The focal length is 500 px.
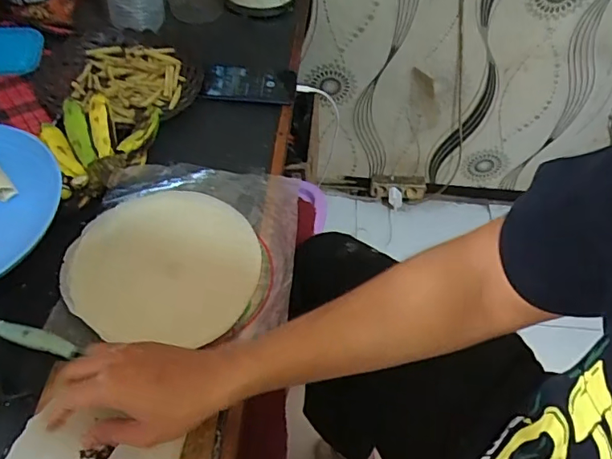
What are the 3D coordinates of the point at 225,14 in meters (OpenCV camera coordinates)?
(-0.134, -0.359, 0.832)

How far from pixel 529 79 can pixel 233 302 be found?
959 mm

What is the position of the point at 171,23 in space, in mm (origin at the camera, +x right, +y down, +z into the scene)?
(-227, -348, 845)

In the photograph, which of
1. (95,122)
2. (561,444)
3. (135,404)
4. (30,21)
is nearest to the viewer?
(561,444)

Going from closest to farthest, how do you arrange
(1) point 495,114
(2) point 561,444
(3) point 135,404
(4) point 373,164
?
(2) point 561,444
(3) point 135,404
(1) point 495,114
(4) point 373,164

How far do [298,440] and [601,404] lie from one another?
851 millimetres

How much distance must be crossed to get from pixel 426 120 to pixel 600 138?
436 mm

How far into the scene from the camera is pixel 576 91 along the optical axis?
1176 millimetres

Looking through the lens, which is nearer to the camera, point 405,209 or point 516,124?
point 516,124

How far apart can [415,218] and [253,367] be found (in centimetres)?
111.4

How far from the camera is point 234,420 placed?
465mm

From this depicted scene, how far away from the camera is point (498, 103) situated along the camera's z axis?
123.0 cm

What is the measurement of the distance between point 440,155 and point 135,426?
1.155m

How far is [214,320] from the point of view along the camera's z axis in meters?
0.549

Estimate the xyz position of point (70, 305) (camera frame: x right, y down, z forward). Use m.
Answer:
(-0.243, 0.078, 0.514)

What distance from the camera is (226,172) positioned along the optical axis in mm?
669

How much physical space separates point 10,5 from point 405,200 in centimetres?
103.8

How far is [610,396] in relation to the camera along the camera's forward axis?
239 millimetres

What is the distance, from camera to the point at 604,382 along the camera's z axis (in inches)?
9.66

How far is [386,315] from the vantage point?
394 mm

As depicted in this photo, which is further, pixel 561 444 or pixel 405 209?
pixel 405 209

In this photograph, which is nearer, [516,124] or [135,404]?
[135,404]

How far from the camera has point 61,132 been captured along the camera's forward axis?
0.612 metres
